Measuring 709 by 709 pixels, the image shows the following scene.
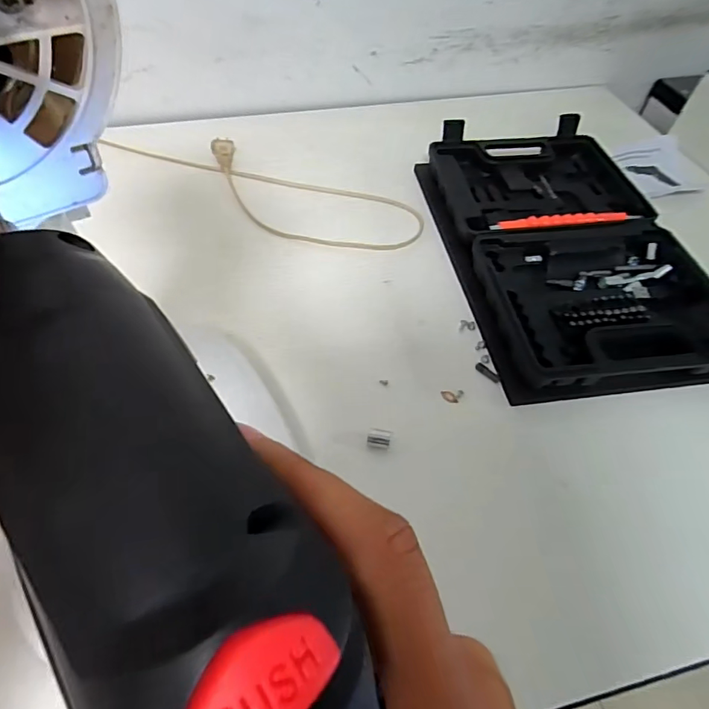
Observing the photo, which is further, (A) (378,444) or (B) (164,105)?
(B) (164,105)

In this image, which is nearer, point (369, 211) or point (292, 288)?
point (292, 288)

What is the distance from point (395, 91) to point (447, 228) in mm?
304

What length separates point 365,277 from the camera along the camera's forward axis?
49.0 centimetres

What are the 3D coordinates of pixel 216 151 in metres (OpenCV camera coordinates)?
(-0.171, -0.251, 0.575)

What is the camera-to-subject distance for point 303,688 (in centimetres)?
5.5

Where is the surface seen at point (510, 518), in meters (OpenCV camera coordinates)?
(0.121, 0.127, 0.390)

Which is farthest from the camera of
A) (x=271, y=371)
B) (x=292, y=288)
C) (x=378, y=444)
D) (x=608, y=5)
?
(x=608, y=5)

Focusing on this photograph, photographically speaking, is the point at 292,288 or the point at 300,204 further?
the point at 300,204

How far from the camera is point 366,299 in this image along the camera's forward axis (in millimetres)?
472

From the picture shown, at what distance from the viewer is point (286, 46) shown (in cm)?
61.7

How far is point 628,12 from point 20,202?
85.7 cm

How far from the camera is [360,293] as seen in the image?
0.48 m

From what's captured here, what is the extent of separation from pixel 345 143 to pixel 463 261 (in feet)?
0.85

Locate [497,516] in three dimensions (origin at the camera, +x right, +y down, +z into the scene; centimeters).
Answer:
(10.9, 12.4, 38.5)

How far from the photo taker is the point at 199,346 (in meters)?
0.39

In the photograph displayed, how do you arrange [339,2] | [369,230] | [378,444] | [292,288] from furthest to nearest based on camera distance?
[339,2], [369,230], [292,288], [378,444]

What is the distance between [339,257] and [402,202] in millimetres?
117

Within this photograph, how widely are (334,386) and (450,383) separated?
9.9 centimetres

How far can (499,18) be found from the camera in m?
0.64

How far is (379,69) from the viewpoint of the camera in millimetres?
657

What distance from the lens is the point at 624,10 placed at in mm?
674

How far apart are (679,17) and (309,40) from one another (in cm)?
56.1
